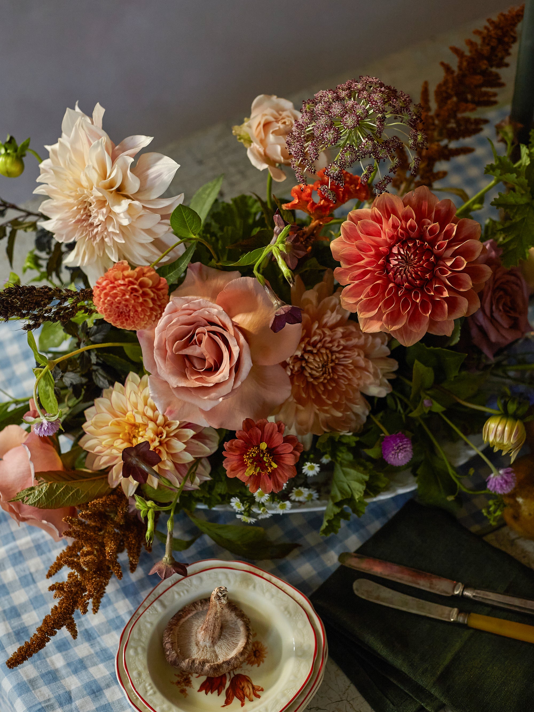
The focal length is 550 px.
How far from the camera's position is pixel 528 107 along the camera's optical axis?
22.9 inches

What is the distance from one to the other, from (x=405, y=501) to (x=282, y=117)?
0.40m

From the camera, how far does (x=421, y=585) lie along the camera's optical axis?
51 centimetres

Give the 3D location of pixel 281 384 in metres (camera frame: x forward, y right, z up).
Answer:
(0.42, 0.01, -0.02)

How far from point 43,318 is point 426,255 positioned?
0.92ft

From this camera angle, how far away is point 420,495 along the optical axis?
55 cm

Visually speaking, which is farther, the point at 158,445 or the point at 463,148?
the point at 463,148

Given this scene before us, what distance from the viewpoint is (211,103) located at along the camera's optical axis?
108 cm

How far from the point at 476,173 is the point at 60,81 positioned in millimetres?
690

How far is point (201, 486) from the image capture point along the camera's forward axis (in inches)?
20.2

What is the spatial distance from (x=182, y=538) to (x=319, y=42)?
977mm

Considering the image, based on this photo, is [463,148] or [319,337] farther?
[463,148]

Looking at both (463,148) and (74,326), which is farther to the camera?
(463,148)

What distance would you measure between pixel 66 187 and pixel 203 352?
192 mm

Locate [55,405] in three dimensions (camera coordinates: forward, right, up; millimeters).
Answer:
(401, -154, -36)

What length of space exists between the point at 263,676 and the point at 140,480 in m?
0.20

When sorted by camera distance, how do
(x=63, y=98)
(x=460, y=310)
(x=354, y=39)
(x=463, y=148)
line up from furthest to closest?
(x=354, y=39), (x=63, y=98), (x=463, y=148), (x=460, y=310)

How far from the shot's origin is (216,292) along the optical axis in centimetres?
42

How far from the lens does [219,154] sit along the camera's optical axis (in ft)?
3.52

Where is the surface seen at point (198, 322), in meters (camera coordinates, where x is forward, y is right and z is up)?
(0.39, -0.05, 0.02)

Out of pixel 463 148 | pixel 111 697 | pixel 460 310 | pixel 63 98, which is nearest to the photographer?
pixel 460 310

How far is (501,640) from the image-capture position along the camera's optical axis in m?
0.48

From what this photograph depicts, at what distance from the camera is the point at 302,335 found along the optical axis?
1.50 feet
